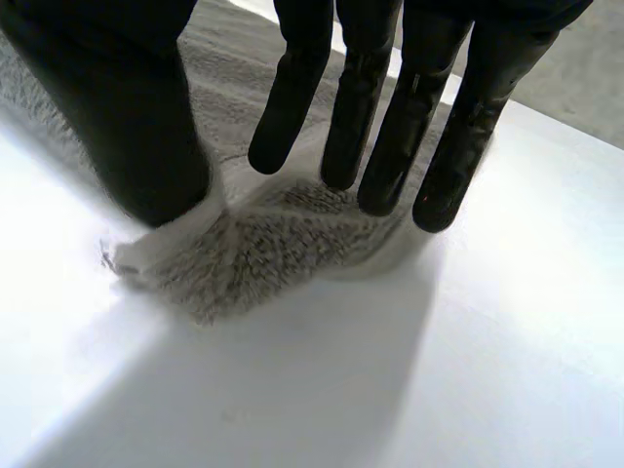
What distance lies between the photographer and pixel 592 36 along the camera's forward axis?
0.523 meters

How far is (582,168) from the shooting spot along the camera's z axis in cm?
47.0

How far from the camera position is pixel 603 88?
1.791 feet

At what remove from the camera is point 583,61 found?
540mm

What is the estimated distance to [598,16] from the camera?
51.1 centimetres
